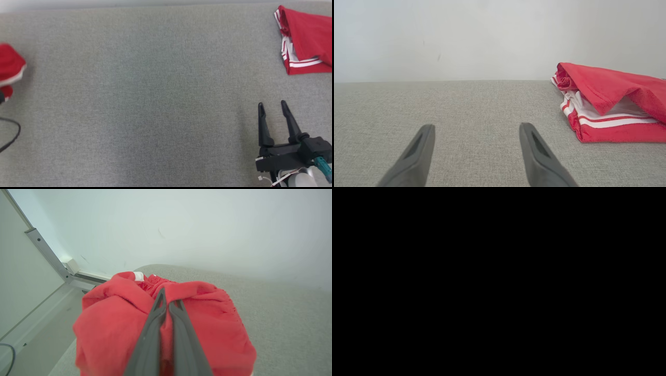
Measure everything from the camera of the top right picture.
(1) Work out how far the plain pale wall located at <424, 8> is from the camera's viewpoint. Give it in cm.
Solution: 49.9 cm.
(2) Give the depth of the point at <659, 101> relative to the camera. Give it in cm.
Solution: 23.5 cm.
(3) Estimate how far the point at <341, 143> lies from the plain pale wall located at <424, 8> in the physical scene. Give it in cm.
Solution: 37.8 cm.
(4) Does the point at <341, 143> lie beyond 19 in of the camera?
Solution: No.
